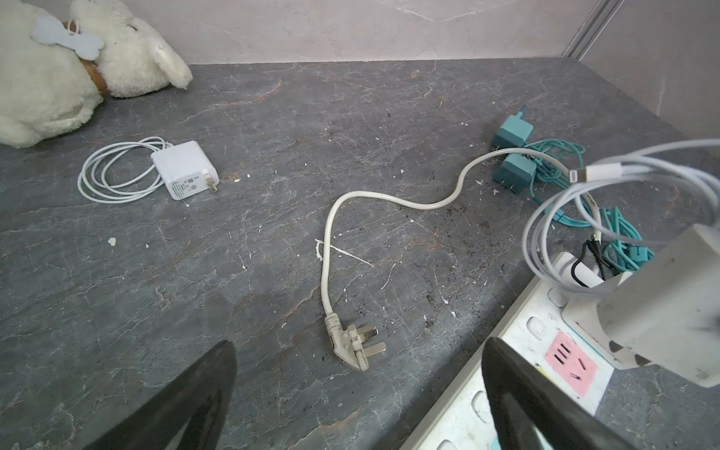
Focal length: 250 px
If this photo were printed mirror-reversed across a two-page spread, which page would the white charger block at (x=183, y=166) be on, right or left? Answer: right
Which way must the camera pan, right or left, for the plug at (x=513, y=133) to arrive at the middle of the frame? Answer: right
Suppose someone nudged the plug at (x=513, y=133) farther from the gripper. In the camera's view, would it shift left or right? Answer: right
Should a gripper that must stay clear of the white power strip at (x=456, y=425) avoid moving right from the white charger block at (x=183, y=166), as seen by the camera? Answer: yes
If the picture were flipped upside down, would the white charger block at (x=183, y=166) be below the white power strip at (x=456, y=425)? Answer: yes
